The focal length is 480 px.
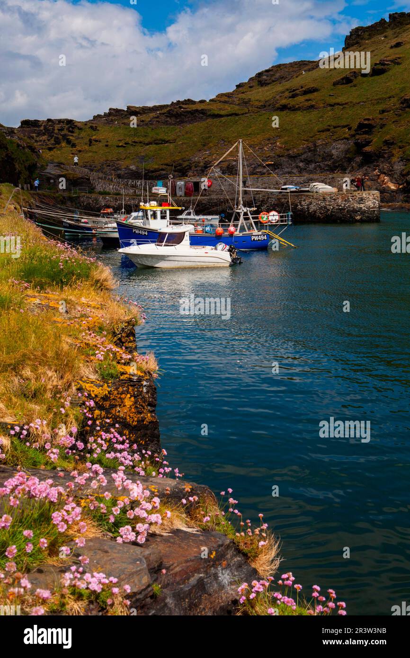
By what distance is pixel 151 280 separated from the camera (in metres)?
34.0

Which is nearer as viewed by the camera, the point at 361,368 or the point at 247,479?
the point at 247,479

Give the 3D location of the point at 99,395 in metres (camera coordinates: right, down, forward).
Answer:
(-1.67, 1.05, 7.69)

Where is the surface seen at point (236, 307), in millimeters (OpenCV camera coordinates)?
(1604, -1058, 24281)

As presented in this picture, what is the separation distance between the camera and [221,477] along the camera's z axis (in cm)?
872

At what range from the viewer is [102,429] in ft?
24.3

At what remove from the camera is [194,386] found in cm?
1341

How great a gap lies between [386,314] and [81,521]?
19.7 metres

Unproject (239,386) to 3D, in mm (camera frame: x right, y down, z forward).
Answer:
(965, 1582, 13414)

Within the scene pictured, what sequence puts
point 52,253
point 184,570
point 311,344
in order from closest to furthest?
point 184,570 → point 52,253 → point 311,344

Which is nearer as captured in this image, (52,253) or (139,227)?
(52,253)

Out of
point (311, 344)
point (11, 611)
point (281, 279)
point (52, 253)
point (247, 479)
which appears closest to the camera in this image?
point (11, 611)

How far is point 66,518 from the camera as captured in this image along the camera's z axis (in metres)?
4.04

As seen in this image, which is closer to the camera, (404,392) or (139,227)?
(404,392)

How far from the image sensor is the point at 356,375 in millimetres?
14227

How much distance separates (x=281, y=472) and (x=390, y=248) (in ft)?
136

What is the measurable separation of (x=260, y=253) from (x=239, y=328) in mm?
30951

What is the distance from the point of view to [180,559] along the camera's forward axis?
447 centimetres

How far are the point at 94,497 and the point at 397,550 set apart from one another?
4613 mm

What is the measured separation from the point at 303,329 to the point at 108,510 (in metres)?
15.7

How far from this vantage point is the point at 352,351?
1647 centimetres

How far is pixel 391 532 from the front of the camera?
725cm
